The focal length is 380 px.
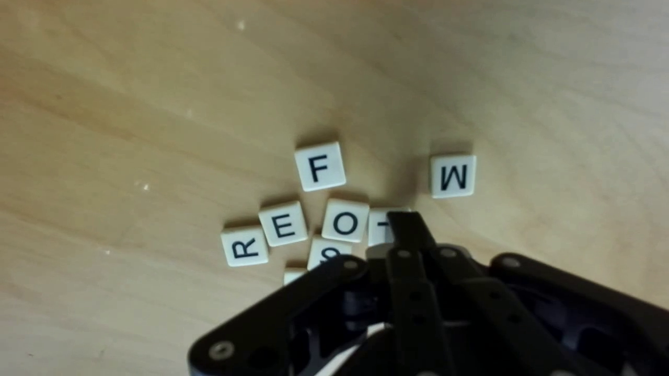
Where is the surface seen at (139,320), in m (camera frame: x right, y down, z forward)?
(-0.100, 0.066, 0.194)

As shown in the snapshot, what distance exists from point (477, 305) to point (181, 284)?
0.14m

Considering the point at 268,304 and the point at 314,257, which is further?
the point at 314,257

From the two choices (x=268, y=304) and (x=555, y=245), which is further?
(x=555, y=245)

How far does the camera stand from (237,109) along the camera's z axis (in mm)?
153

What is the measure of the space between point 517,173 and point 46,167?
7.92 inches

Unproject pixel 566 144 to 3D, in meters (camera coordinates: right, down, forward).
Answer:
(0.099, -0.020, 0.165)

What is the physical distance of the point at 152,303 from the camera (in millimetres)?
190

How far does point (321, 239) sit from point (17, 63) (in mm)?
136

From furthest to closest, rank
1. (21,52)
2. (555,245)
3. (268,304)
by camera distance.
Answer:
(555,245) > (21,52) > (268,304)

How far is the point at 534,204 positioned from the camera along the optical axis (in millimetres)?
177

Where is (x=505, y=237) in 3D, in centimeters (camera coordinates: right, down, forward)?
(8.1, 2.3, 18.4)

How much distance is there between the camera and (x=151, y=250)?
0.18 metres

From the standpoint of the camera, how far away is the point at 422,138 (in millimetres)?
161

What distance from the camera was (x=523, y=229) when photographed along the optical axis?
0.18 m

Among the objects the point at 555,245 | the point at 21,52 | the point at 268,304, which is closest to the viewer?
the point at 268,304

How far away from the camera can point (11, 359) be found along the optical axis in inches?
7.96

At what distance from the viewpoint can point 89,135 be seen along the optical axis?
155 mm

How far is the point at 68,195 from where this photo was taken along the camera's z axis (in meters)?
0.17

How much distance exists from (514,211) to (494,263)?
64 millimetres

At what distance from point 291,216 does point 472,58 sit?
98mm
